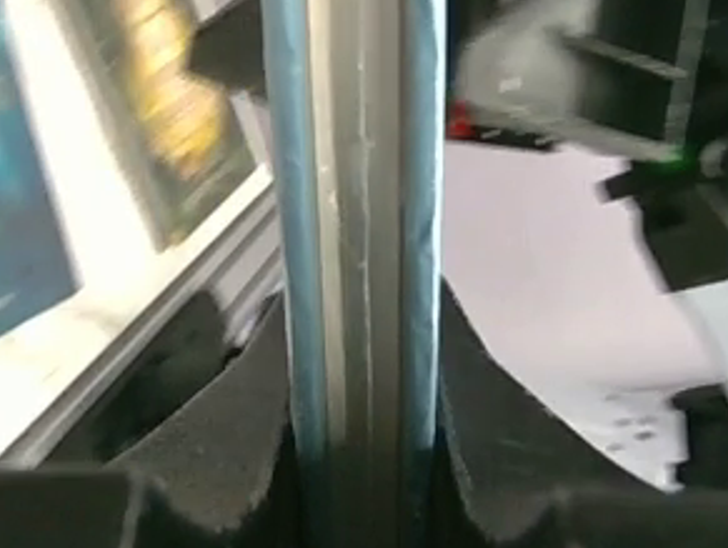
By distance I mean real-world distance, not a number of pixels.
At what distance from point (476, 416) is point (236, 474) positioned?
0.081 ft

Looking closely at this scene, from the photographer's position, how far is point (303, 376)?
0.254 ft

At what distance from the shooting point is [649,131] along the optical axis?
26.1 centimetres

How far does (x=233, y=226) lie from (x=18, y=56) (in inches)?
9.42

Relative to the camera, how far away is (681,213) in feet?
1.28

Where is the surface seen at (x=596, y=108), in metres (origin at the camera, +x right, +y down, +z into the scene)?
(0.060, -0.042, 0.247)

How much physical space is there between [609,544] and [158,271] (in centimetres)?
64.8

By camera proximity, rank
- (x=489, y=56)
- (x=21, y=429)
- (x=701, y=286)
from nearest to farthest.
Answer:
(x=489, y=56) → (x=701, y=286) → (x=21, y=429)

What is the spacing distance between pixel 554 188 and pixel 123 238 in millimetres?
374

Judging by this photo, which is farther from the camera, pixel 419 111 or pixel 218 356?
pixel 218 356

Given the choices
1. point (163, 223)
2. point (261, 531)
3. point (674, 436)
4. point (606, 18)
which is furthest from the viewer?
point (163, 223)

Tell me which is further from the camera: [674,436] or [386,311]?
[674,436]

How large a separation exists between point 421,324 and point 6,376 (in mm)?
497

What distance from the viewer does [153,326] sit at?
0.65 metres

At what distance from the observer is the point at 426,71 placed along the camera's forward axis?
6.3 cm

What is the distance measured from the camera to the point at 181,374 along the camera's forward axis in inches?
25.10

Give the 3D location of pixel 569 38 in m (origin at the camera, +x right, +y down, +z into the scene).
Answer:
(0.051, -0.058, 0.236)

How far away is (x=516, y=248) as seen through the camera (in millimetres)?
864

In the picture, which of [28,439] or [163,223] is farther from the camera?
[163,223]

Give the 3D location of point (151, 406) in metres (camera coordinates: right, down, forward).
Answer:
(-0.131, 0.080, 0.616)

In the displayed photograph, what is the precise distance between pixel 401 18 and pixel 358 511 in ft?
0.14

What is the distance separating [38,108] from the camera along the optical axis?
0.58 meters

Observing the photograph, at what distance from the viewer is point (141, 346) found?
24.88 inches
